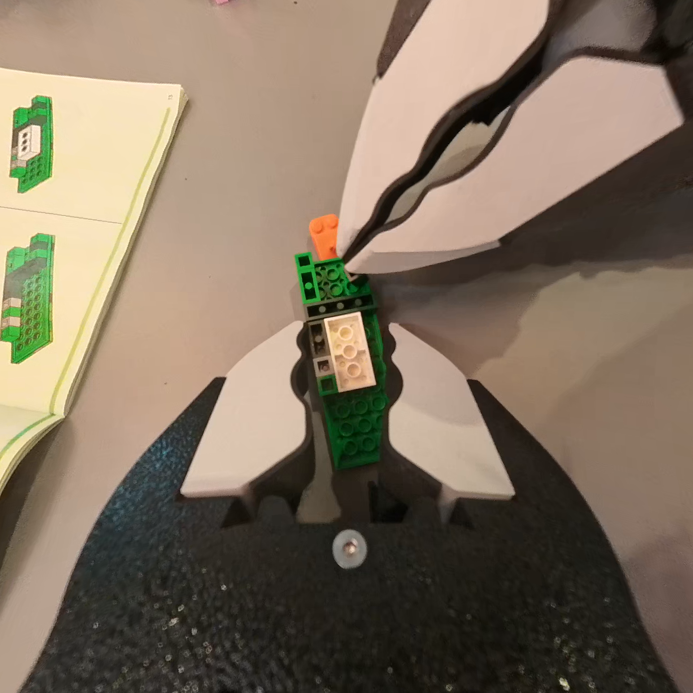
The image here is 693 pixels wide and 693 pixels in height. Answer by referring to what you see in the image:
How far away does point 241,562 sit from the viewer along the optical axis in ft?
0.16

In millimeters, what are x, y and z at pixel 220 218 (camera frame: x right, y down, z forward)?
(-71, -72, 164)

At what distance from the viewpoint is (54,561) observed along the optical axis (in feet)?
0.40

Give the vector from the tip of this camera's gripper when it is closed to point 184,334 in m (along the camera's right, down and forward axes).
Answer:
(-0.082, 0.003, 0.003)

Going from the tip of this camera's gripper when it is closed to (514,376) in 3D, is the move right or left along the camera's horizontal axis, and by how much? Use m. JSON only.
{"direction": "right", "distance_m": 0.082}

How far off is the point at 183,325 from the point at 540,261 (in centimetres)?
19.1

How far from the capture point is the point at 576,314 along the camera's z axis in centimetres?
15.0

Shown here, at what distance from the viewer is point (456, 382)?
0.305 ft

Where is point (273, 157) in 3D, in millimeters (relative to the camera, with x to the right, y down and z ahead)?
(-44, -113, 174)

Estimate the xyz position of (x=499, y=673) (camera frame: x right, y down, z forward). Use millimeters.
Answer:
(20, 42, 38)

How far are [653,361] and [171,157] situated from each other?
0.937 feet

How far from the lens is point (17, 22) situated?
19.9cm

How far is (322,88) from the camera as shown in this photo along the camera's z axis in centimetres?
18.7

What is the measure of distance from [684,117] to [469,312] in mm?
94

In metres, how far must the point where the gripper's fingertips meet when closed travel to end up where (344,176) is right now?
0.10

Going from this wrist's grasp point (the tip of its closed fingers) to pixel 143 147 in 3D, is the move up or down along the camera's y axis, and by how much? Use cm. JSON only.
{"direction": "up", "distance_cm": 10.9}

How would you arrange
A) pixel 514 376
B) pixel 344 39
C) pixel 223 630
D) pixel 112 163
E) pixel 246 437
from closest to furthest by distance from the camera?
1. pixel 223 630
2. pixel 246 437
3. pixel 514 376
4. pixel 112 163
5. pixel 344 39

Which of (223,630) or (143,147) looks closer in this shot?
(223,630)

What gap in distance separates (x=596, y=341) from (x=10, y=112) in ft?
1.19

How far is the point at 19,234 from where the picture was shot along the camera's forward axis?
0.16 m

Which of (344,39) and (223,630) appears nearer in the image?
(223,630)

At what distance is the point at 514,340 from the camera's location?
14.7cm

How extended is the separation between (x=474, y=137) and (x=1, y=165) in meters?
0.28

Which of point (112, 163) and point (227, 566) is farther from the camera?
point (112, 163)

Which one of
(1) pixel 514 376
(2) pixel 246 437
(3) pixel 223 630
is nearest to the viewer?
(3) pixel 223 630

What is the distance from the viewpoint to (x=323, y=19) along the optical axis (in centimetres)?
20.3

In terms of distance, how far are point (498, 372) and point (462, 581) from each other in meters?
0.12
